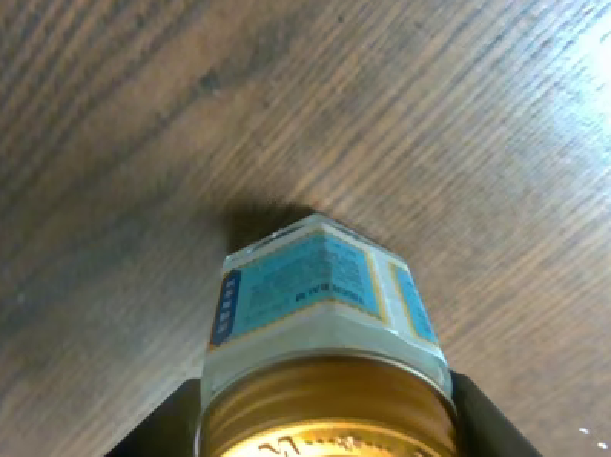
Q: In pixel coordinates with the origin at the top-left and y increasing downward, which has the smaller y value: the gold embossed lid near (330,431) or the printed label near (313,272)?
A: The printed label.
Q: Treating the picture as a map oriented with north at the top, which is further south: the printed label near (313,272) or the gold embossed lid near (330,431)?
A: The gold embossed lid.
